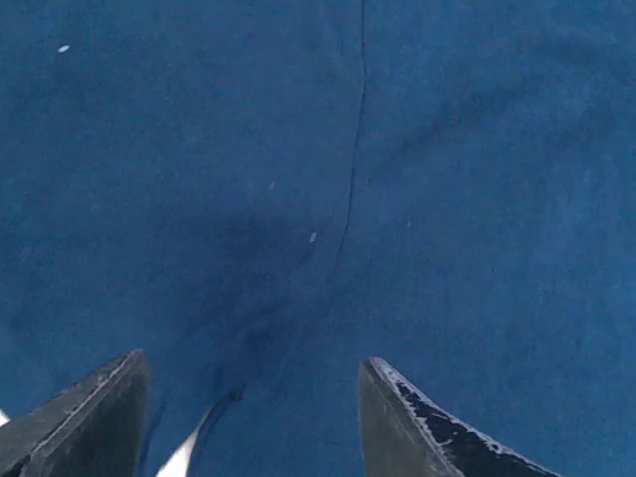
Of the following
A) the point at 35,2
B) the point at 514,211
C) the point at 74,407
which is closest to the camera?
the point at 74,407

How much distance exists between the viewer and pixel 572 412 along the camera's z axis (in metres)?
0.223

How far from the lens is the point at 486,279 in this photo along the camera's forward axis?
215 millimetres

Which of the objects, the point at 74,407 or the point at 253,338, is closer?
the point at 74,407

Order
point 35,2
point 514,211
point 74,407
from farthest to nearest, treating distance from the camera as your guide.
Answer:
point 514,211, point 35,2, point 74,407

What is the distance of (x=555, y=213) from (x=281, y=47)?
0.106 meters

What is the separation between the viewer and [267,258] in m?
0.203

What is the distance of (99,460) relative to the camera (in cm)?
10.6

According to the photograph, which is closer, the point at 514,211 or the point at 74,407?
the point at 74,407

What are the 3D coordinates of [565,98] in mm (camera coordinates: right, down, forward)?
(81, -46, 214)

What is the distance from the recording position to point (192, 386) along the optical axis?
8.01 inches

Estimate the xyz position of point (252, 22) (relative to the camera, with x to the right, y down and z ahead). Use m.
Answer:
(-0.021, -0.068, 0.199)

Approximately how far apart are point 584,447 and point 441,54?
14.5 centimetres

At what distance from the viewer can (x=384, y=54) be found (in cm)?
20.5

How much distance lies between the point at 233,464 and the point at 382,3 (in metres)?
0.159

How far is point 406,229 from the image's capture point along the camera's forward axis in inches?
8.26

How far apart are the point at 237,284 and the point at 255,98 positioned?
0.060 metres

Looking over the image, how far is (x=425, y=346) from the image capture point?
0.702 feet

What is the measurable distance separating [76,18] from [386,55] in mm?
98

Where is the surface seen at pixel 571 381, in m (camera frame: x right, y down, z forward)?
(0.088, 0.050, 0.222)

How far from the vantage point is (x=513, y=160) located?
213mm

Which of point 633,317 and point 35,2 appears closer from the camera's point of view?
point 35,2

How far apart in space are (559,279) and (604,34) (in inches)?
3.25
